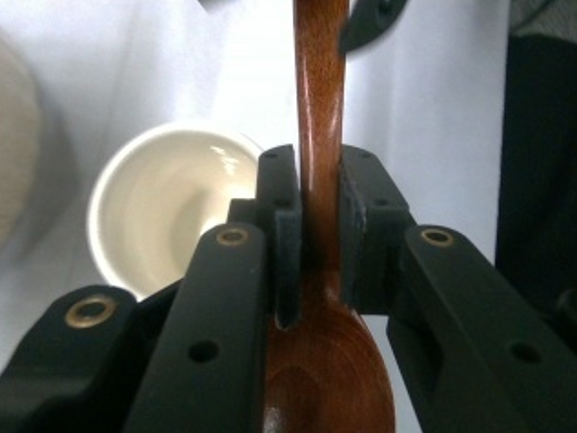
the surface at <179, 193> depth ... 0.171 m
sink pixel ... not in the image
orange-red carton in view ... no
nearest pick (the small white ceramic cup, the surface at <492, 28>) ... the small white ceramic cup
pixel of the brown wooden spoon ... <319, 135>
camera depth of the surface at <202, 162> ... 0.158 m
